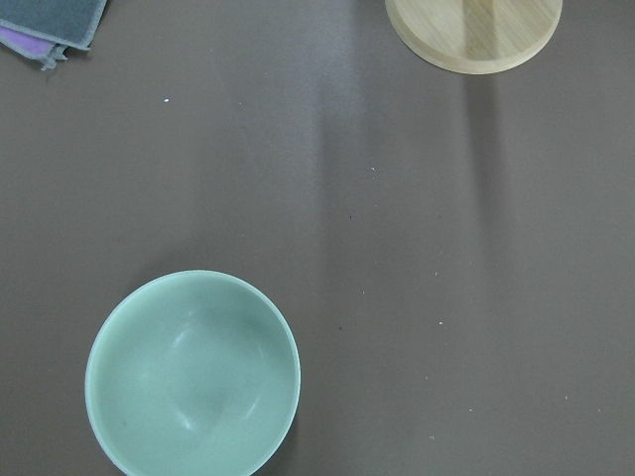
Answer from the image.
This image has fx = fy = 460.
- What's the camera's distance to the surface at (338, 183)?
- ~368 mm
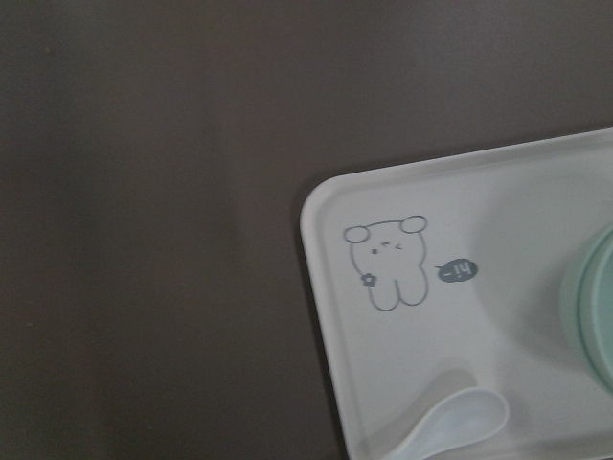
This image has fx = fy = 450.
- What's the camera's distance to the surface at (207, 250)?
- ~322 mm
